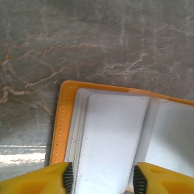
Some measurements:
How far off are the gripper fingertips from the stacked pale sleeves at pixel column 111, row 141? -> Around 1.6 inches.
